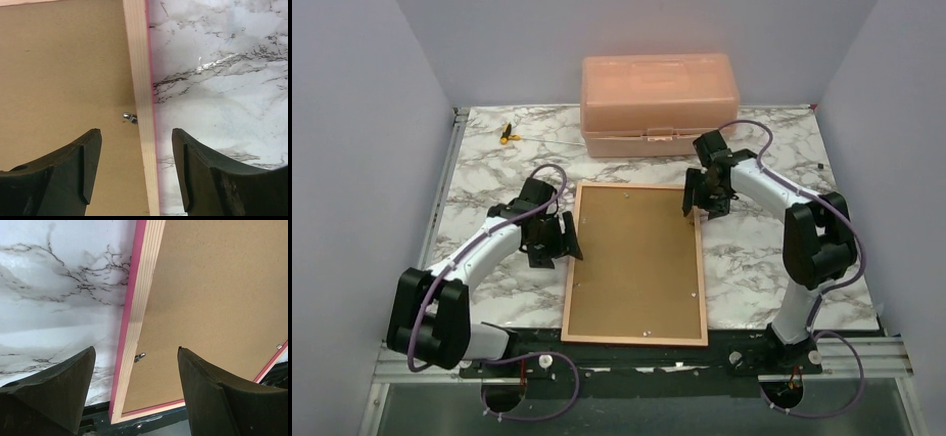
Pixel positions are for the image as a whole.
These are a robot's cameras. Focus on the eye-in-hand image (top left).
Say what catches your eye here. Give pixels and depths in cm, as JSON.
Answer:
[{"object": "rail", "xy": [139, 56], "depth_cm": 14.8}, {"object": "clip", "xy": [129, 117], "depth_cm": 18.3}]

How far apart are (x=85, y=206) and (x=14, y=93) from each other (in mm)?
143

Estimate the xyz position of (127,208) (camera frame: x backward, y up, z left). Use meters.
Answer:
(-0.275, -0.153, 0.025)

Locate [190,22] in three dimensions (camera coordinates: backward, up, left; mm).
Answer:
(-139, 65, -36)

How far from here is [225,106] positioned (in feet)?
0.570

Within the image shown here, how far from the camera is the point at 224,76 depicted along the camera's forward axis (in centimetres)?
15.9

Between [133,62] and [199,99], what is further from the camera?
[199,99]

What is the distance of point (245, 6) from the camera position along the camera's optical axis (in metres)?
0.130

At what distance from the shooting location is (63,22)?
0.471 ft

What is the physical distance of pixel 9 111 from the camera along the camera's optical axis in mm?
200

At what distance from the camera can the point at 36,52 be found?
0.158m

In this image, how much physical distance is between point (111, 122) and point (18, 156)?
15.1cm

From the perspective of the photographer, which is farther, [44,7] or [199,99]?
[199,99]

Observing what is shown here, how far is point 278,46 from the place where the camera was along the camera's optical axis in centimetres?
14.1

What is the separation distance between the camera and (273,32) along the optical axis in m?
0.136

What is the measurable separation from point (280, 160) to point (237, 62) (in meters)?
0.133

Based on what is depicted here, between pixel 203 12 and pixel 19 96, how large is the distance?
0.189 m
